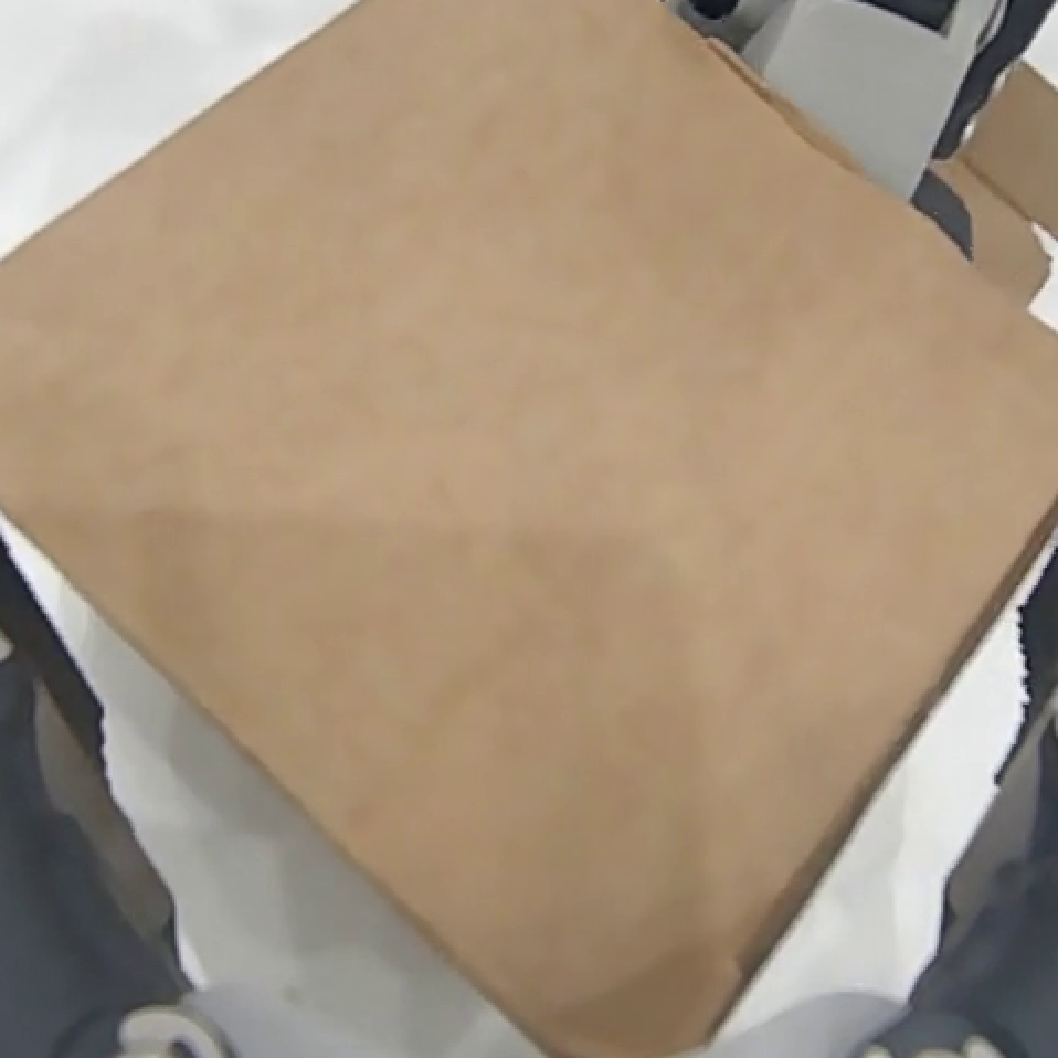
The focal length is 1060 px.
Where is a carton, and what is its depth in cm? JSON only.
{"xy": [511, 575], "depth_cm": 8.4}
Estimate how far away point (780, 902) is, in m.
0.082
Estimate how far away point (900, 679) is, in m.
0.088
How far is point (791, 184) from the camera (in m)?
0.101
